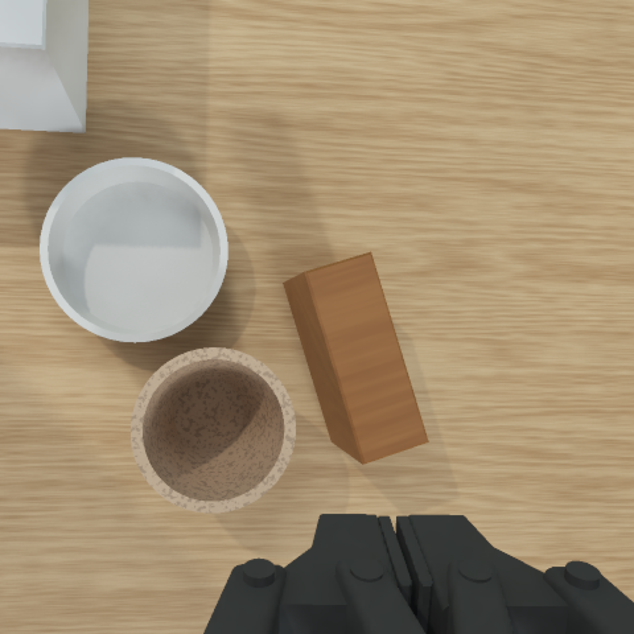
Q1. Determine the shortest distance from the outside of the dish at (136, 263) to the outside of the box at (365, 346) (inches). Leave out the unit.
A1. 0.9

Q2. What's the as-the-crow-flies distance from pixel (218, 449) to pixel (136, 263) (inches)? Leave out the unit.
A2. 3.0

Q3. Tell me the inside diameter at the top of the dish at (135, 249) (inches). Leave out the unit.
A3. 2.3

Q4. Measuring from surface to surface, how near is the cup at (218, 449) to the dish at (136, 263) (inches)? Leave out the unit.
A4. 0.4

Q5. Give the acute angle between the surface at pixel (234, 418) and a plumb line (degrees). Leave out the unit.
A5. 89

